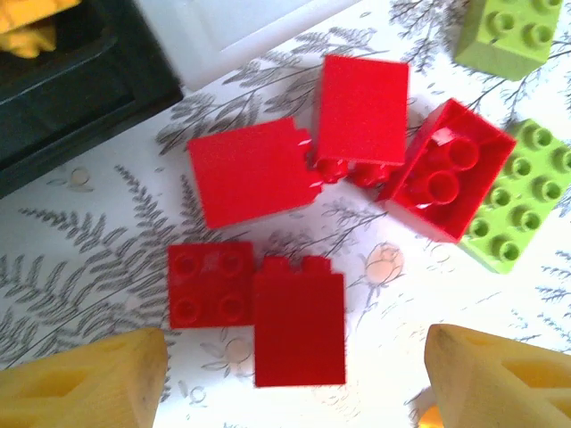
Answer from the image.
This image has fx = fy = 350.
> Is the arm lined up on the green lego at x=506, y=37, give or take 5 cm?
no
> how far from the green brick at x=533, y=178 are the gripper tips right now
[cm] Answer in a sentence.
Distance from the claw tips to the green brick at x=533, y=178 is estimated at 12.7 cm.
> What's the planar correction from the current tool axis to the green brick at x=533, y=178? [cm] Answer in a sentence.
The in-plane displacement from the gripper axis to the green brick at x=533, y=178 amounts to 10.3 cm to the right and 2.1 cm up.
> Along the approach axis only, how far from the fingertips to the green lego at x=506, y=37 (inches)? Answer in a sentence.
The fingertips would draw even with the green lego at x=506, y=37 after a forward move of 3.5 in.
